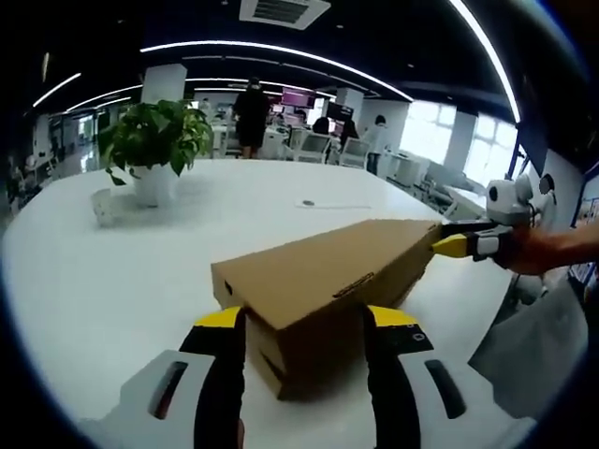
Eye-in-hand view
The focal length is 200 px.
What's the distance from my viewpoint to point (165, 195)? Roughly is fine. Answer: Approx. 45 centimetres.
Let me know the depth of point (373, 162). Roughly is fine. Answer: Approx. 363 centimetres.
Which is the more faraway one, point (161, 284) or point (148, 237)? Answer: Point (148, 237).
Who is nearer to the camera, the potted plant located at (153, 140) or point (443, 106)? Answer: The potted plant located at (153, 140).
